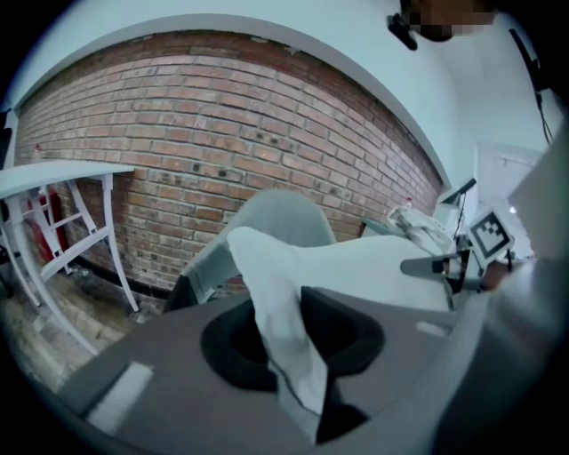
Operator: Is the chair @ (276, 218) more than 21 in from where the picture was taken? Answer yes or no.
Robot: no
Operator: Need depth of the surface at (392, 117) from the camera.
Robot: ~22.2 in
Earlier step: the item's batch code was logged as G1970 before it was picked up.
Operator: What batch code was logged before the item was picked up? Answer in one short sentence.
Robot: The batch code logged was G1970.
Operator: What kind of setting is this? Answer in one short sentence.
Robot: It is an indoor room with a brick wall.
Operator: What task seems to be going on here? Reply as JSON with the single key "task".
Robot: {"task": "handling a piece of white cloth with two grippers"}
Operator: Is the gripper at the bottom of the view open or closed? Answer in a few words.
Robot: Closed on the material
